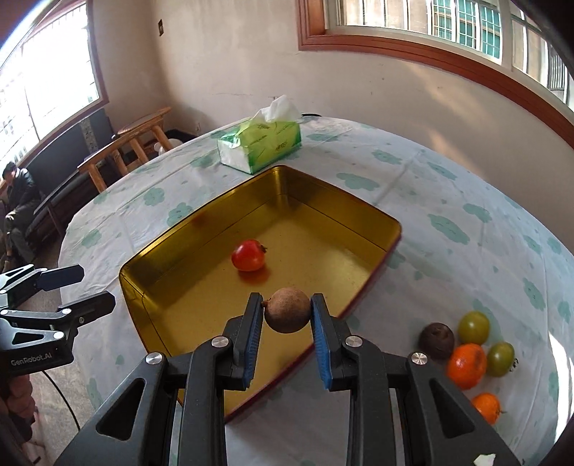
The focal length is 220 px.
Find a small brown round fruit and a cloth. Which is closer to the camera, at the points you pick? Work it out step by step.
Small brown round fruit: at (287, 309), depth ≈ 10.6 cm
Cloth: at (471, 250), depth ≈ 21.9 cm
Comparison: 10.6 < 21.9
Answer: small brown round fruit
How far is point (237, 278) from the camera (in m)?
0.222
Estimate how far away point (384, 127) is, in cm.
63.6
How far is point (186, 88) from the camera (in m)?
1.481
